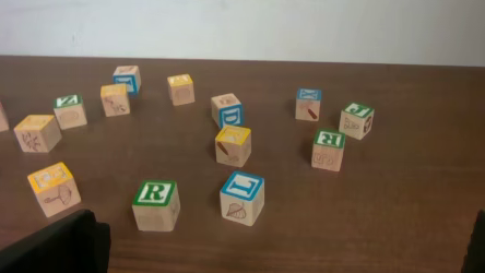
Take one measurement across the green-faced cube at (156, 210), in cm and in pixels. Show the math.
Actual size: about 4.3 cm
Opposite edges: (156, 180), (156, 230)
Size in pixels = 230 - 180 = 50 px
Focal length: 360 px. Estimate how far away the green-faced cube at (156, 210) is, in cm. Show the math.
Distance = focal length * actual size / size in pixels = 360 * 4.3 / 50 = 31.0 cm
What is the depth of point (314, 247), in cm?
30.0
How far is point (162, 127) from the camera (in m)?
0.454
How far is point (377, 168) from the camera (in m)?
0.391
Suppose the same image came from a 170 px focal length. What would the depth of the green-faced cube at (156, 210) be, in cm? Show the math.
Distance = focal length * actual size / size in pixels = 170 * 4.3 / 50 = 14.6 cm
